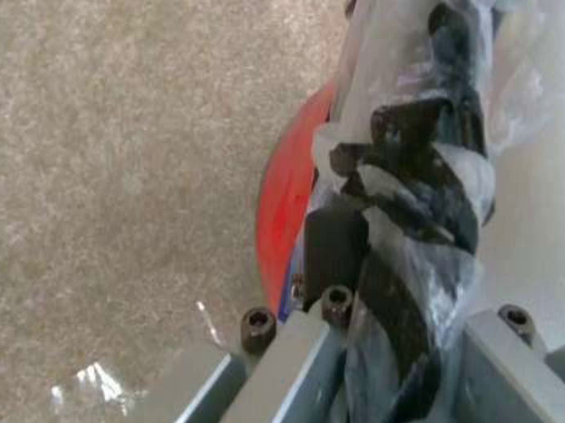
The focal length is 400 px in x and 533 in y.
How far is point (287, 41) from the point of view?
46.7cm

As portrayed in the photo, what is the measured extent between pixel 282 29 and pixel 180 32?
4.55 inches

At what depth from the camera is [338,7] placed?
19.62 inches

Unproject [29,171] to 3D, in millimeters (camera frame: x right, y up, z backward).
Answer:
(-218, 27, -364)

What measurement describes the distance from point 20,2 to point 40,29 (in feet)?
0.09

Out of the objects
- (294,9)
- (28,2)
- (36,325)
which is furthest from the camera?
(294,9)

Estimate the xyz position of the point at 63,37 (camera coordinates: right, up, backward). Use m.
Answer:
(-0.210, 0.127, -0.399)

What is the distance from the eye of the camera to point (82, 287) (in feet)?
1.18

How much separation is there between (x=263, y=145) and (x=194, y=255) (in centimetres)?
11.3

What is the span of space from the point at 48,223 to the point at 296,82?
26.8cm

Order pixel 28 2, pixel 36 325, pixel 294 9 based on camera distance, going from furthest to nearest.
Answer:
pixel 294 9
pixel 28 2
pixel 36 325

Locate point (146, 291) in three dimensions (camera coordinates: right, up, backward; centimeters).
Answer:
(-12.1, -5.4, -37.2)

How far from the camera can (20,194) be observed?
1.176 ft

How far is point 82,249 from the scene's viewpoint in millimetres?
363

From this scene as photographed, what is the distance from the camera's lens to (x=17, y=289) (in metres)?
0.34

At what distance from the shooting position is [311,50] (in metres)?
0.47

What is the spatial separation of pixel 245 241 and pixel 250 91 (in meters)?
0.13

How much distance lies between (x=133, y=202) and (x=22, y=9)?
17.6 centimetres

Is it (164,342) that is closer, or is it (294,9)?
(164,342)

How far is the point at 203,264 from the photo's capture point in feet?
1.28

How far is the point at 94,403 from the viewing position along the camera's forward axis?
0.35 metres

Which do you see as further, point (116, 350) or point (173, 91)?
point (173, 91)

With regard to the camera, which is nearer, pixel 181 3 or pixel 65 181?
pixel 65 181
